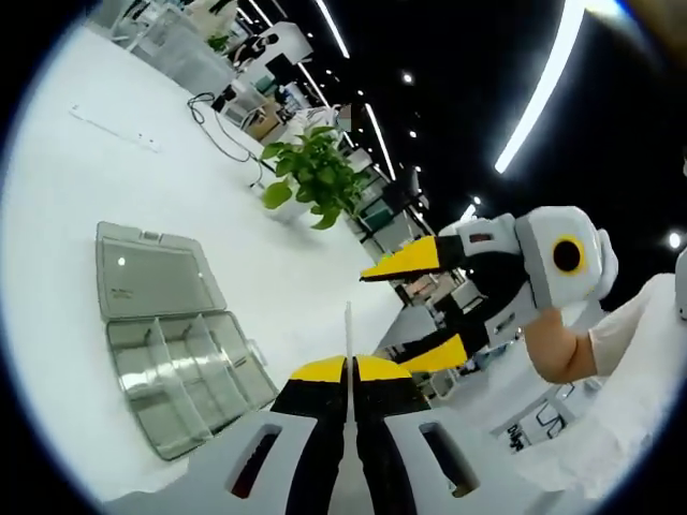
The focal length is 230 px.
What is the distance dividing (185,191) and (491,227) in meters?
0.48

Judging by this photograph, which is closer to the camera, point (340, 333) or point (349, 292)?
point (340, 333)

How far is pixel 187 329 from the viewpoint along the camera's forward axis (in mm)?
191

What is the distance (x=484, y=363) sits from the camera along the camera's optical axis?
83.97 inches

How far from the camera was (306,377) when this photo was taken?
81 mm

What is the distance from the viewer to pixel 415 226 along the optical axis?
5405 mm

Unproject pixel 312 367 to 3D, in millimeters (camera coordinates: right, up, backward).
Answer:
(-15, -48, -89)

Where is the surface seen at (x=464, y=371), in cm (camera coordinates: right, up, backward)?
(139.4, -139.3, -220.9)

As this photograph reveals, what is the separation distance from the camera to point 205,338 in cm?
19.2

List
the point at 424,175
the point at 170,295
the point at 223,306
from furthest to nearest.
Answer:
the point at 424,175 → the point at 223,306 → the point at 170,295

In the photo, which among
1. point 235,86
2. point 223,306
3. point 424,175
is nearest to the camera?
point 223,306

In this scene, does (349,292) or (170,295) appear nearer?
(170,295)

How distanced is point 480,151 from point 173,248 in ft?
13.28

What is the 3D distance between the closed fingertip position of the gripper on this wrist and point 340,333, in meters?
0.45

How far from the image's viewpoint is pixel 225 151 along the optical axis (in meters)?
0.62

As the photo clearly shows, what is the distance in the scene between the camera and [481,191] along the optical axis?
3646 millimetres

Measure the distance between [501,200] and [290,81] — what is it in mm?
4216

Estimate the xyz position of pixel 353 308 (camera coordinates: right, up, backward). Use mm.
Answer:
(17, -173, -737)

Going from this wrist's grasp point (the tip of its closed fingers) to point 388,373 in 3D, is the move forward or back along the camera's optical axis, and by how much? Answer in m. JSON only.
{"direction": "back", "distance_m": 0.034}

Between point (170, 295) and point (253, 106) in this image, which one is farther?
point (253, 106)

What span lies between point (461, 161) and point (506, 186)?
1.00m

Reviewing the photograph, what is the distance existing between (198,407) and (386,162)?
6.02 m

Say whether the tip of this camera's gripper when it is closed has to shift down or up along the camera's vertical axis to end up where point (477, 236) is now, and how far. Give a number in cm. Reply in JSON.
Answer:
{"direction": "up", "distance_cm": 7.2}

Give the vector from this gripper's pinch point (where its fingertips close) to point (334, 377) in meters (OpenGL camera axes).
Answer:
(-0.009, 0.010, 0.035)

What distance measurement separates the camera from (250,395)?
19.7cm

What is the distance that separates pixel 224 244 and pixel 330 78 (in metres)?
5.96

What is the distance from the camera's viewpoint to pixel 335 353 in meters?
0.46
